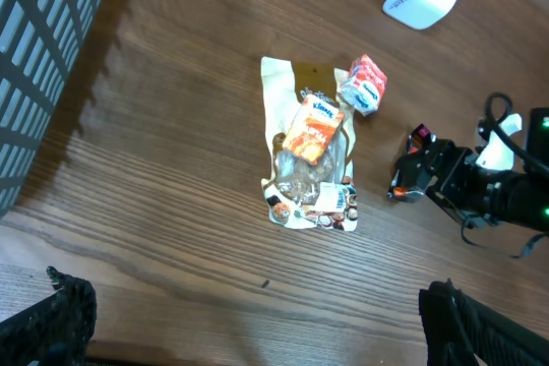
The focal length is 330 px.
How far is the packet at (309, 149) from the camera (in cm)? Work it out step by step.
Actual size: about 22.4 cm
Edge pixels: (309, 64), (309, 227)
Size in pixels = 227 - 64 = 163 px
Distance = focal length * actual size / size in pixels = 330 * 22.4 / 163 = 45.3 cm
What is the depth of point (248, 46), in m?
0.431
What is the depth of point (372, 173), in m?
0.499
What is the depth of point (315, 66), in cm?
46.2
